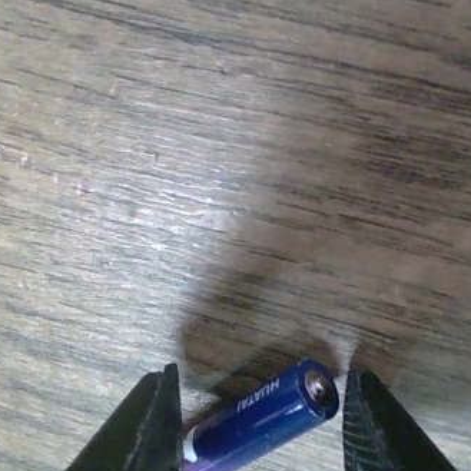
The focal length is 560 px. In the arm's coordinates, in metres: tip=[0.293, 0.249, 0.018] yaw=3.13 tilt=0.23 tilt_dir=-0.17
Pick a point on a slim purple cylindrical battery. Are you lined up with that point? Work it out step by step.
Slim purple cylindrical battery: at (258, 421)
Going straight down, the gripper lands at: (285, 406)
Offset right in the picture ≈ -0.004 m
Offset up in the picture ≈ 0.001 m
Picture right, in the arm's axes = (cos(yaw), sin(yaw)) = (cos(3.13), sin(3.13)) = (-1.000, 0.012)
Picture up, in the arm's axes = (-sin(yaw), cos(yaw)) = (-0.012, -1.000)
Move = offset right × picture right + offset up × picture up = -0.004 × (-1.000, 0.012) + 0.001 × (-0.012, -1.000) = (0.004, -0.001) m
Target = tip + move = (0.293, 0.249) + (0.004, -0.001) = (0.297, 0.248) m
Distance to move = √(0.004² + (-0.001)²) = 0.004 m
Lined up (within 0.02 m)? 0.004 < 0.02, so yes
